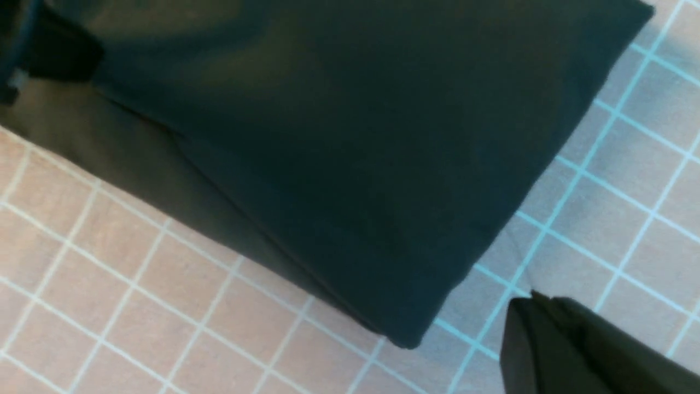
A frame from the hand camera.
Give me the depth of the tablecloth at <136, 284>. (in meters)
0.297 meters
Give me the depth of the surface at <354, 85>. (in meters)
0.276 meters
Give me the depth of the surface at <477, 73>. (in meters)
0.275 meters
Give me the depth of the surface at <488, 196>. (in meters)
0.277 meters
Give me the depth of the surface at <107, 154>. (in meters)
0.288 meters
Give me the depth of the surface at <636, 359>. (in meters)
0.091 meters
